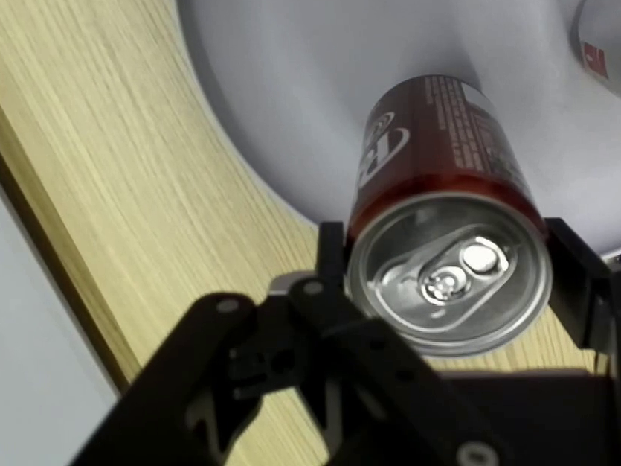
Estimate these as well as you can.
In reality, the can located at <451, 266> is 50 mm wide.
